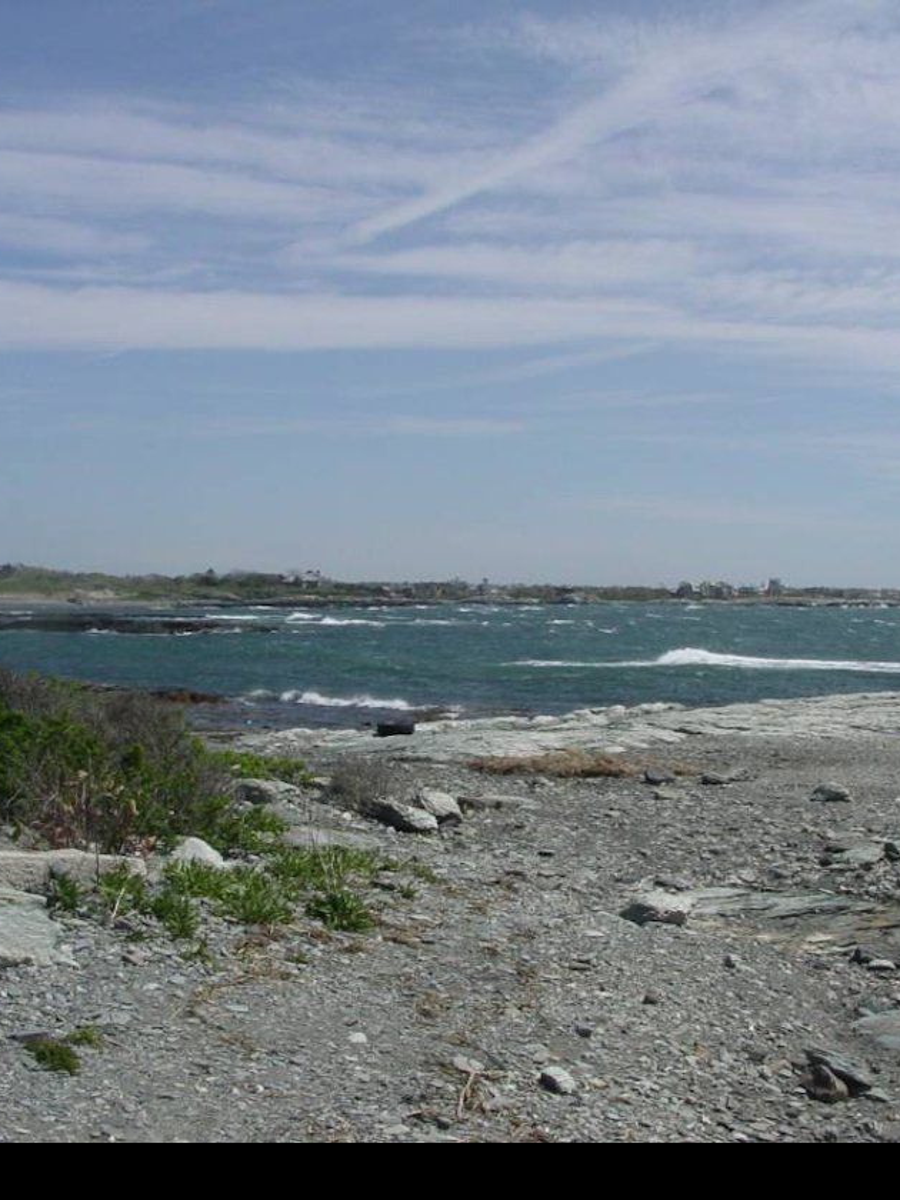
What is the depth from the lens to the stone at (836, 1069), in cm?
762.5
